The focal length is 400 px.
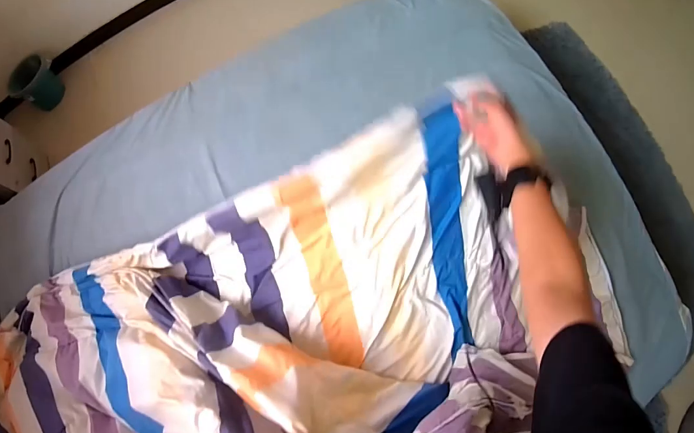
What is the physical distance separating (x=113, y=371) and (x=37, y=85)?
1.46 m

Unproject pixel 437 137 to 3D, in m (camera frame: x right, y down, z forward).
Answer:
(0.163, -0.140, 0.692)

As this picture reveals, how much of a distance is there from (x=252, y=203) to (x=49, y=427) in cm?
78.1

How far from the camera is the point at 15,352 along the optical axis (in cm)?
79.5

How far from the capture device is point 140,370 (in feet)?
2.44

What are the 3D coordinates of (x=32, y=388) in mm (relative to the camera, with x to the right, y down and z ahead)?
(-801, 438, 731)

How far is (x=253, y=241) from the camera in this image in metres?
0.85

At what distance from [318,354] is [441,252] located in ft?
1.13

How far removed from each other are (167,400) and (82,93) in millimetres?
1727

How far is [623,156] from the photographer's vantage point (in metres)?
1.60

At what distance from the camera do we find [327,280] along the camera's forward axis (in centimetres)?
85.6

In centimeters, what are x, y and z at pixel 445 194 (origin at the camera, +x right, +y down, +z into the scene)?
(19.8, -4.7, 78.6)

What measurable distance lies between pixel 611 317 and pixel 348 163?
29.90 inches

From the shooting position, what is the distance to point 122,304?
2.744 feet

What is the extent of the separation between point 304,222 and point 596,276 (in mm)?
726

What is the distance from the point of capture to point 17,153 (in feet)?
3.90

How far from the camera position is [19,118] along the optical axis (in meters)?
1.44

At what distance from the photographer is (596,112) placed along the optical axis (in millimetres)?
1636
